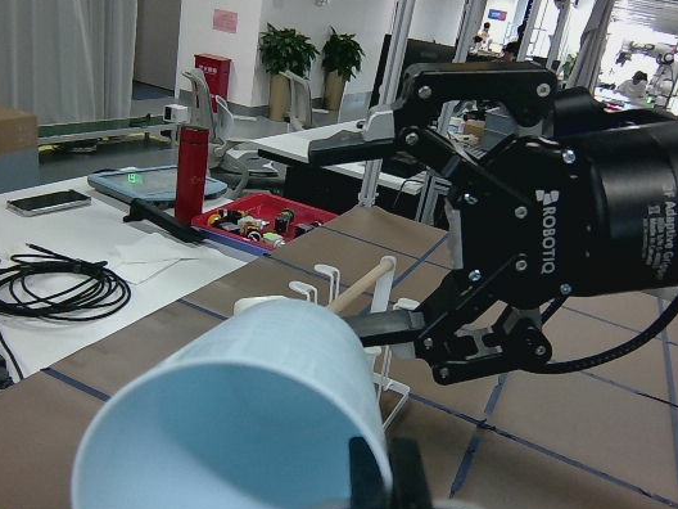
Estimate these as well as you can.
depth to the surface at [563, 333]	102 centimetres
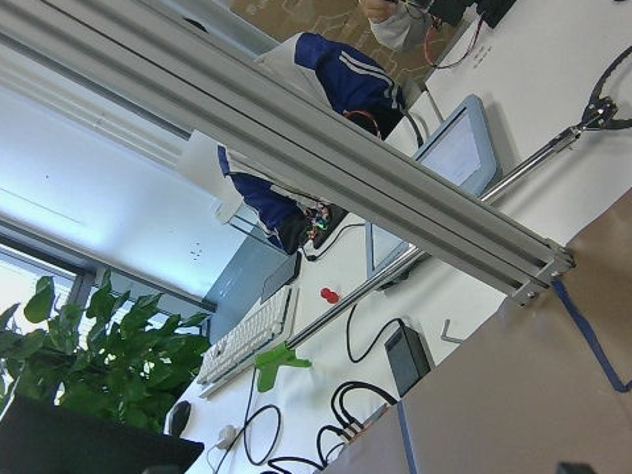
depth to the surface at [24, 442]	97 centimetres
